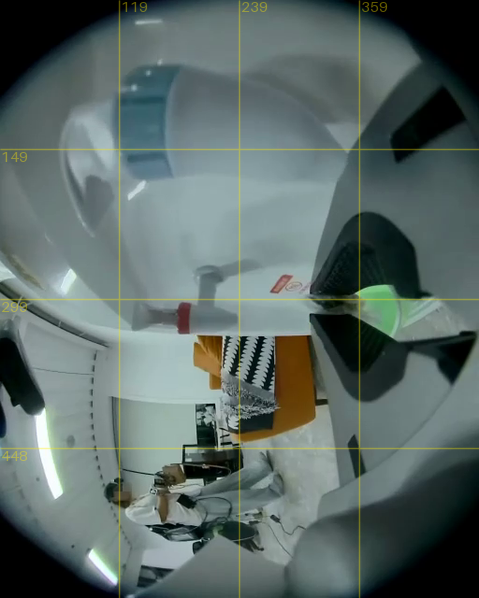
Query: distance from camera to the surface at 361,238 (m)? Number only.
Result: 0.04
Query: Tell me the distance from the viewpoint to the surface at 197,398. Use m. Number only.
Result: 2.24
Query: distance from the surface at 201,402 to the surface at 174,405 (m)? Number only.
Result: 0.55
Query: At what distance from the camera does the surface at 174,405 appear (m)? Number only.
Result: 2.16
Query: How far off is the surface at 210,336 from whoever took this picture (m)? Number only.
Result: 0.69
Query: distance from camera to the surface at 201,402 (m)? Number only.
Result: 2.22
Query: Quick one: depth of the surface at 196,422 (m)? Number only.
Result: 2.13
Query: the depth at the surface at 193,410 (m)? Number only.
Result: 2.21
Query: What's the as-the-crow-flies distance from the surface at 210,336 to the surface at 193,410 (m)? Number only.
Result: 2.53
